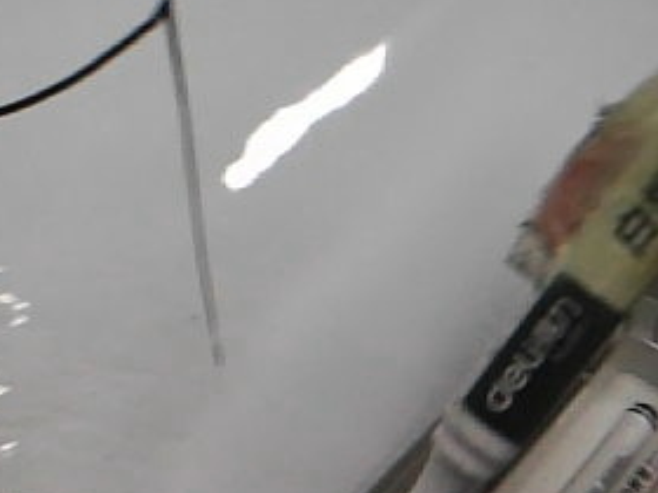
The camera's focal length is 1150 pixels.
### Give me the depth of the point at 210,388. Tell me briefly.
Roughly 29.7 cm from the viewpoint.

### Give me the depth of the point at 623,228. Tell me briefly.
Roughly 19.8 cm from the viewpoint.

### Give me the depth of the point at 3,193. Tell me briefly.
Roughly 27.4 cm from the viewpoint.

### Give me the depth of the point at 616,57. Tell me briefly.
Roughly 41.6 cm from the viewpoint.

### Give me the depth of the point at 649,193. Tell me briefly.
Roughly 19.8 cm from the viewpoint.

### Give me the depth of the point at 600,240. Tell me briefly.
Roughly 19.9 cm from the viewpoint.

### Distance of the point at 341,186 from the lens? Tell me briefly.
Close to 33.4 cm.

